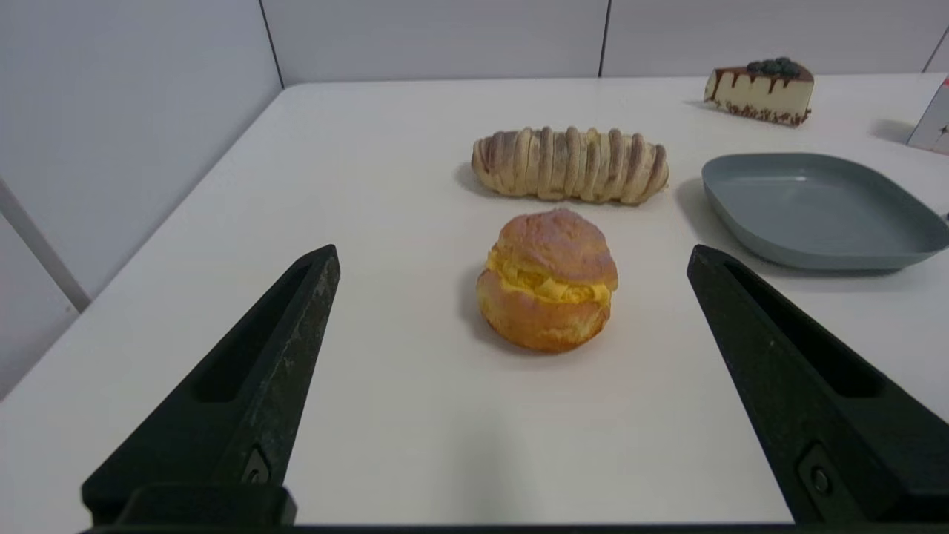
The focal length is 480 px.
Prompt: Estimate the cake slice's real width, not how big it looks in the image. In cm, please. Number only.
Response: 5.5

Prompt: Find the distance between the cake slice and the camera. In cm, please. Number only.
Response: 47.3

